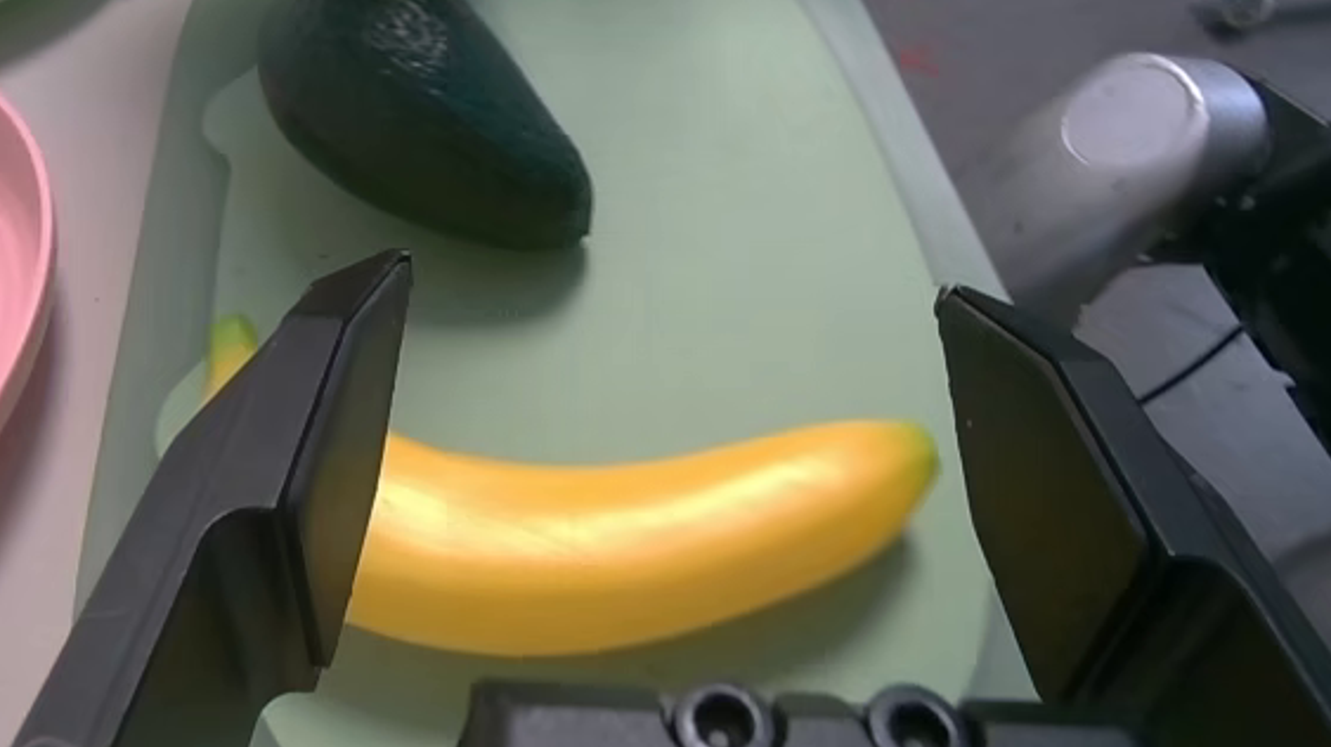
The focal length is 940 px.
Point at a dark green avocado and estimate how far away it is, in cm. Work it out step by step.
Position in the image: (391, 83)
Edges: (357, 195), (503, 50)
Size in the image = √((503 - 357)² + (195 - 50)²) = 206 px
Actual size ≈ 5.1 cm
Distance = focal length × actual size / size in the image = 940 × 5.1 / 206 = 23.3 cm
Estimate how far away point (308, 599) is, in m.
0.084
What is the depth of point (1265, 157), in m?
0.423
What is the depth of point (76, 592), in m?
0.192
